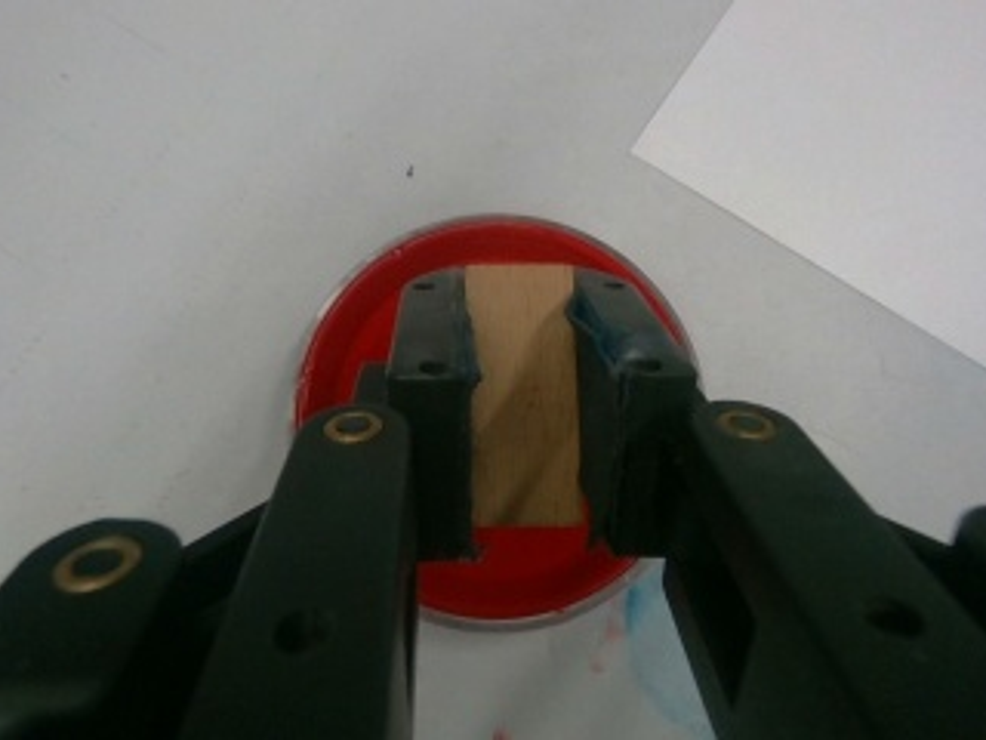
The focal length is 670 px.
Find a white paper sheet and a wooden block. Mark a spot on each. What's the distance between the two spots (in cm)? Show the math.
White paper sheet: at (901, 131), depth ≈ 14.9 cm
Wooden block: at (525, 396), depth ≈ 10.0 cm
Gap across the image ≈ 10.5 cm
Depth gap = 14.9 - 10.0 = 4.9 cm
Total distance = √(gap across the image² + depth gap²) = √(10.5² + 4.9²) = 11.6 cm
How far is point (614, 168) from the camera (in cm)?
15.1
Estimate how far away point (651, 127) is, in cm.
15.2
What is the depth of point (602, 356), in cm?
8.8
